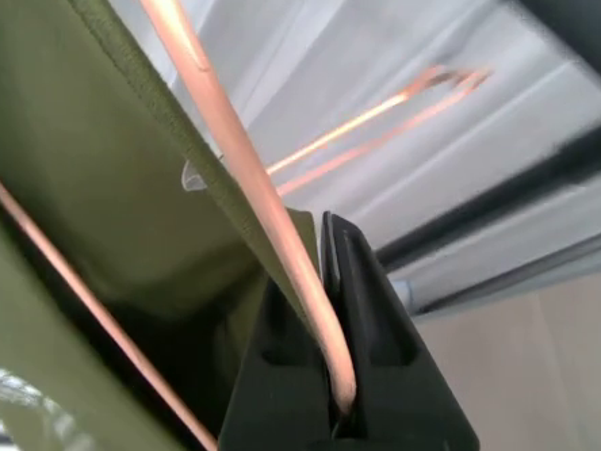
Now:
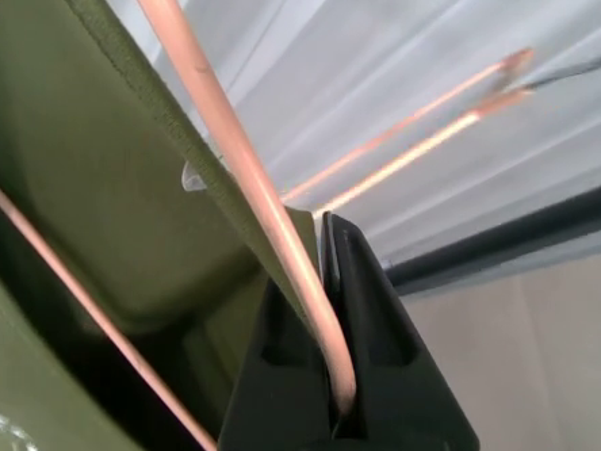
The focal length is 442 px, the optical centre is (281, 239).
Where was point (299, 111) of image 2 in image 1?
[310, 131]
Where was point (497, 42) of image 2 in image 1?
[497, 59]
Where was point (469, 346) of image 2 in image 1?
[487, 363]
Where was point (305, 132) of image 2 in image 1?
[316, 150]
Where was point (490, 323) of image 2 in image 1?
[509, 339]
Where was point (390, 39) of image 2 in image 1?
[393, 60]
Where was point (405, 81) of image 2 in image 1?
[410, 99]
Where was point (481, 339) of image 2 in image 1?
[500, 355]
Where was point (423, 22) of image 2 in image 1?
[423, 42]
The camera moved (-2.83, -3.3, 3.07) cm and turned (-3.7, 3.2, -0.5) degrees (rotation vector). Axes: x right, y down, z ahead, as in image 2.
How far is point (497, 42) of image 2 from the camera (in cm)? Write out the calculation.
In image 1: (497, 59)
Lens distortion: small
With the camera's turn undone = (497, 59) rotated by (3.7, -3.2, 0.5) degrees = (474, 32)
Parallax in x = 474 - 497 = -23 px
Pixels from centre = 474 - 281 = 193 px
Depth = (focal length × move right - pixels from centre × move ahead) / parallax = (442 × (-2.83) - 193 × 3.07) / (-23) = (-1250.86 - 592.51) / (-23) = -1843.37 / (-23) = 80.1 cm
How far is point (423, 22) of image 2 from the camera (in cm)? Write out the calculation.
In image 1: (423, 42)
Lens distortion: small
With the camera's turn undone = (423, 42) rotated by (3.7, -3.2, 0.5) degrees = (402, 12)
Parallax in x = 402 - 423 = -21 px
Pixels from centre = 402 - 281 = 121 px
Depth = (focal length × move right - pixels from centre × move ahead) / parallax = (442 × (-2.83) - 121 × 3.07) / (-21) = (-1250.86 - 371.47) / (-21) = -1622.33 / (-21) = 77.3 cm
